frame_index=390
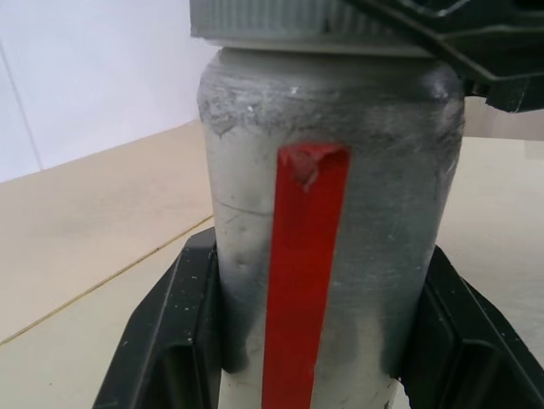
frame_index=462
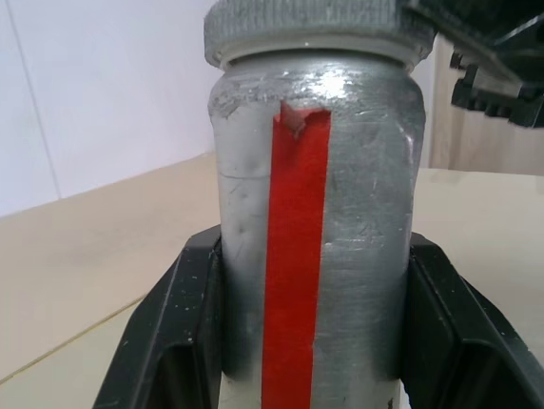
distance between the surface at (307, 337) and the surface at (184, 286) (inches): 1
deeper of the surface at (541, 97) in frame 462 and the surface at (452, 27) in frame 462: surface at (541, 97) in frame 462
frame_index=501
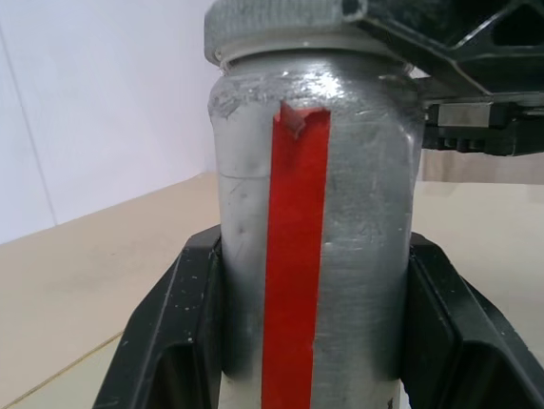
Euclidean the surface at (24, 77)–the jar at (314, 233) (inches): 28
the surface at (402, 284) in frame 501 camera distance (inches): 3
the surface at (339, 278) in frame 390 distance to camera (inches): 2
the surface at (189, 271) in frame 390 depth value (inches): 3
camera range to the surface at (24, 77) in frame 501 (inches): 24
